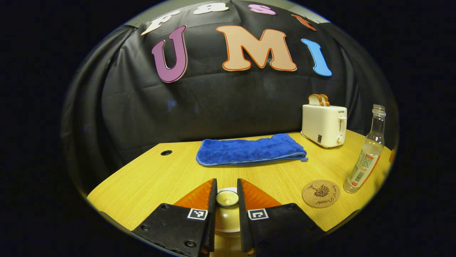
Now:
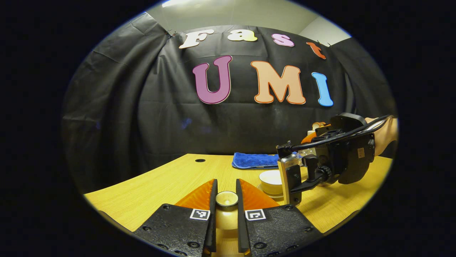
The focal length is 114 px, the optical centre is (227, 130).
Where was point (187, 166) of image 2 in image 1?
[150, 162]
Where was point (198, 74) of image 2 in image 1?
[156, 53]
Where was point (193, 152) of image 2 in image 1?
[164, 141]
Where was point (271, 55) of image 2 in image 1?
[247, 20]
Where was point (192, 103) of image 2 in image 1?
[153, 85]
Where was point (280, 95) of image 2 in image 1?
[260, 60]
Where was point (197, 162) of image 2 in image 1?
[162, 156]
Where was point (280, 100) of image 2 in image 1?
[261, 65]
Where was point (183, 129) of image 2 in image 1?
[148, 117]
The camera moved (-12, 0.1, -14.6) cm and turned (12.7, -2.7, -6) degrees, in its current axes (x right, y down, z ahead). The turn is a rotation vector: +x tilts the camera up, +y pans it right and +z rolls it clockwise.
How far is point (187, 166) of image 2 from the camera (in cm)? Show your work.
In image 1: (150, 162)
Lens distortion: too large to triangulate
Estimated depth ~ 46.7 cm
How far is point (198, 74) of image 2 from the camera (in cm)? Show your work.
In image 1: (156, 53)
Lens distortion: too large to triangulate
Estimated depth ~ 63.4 cm
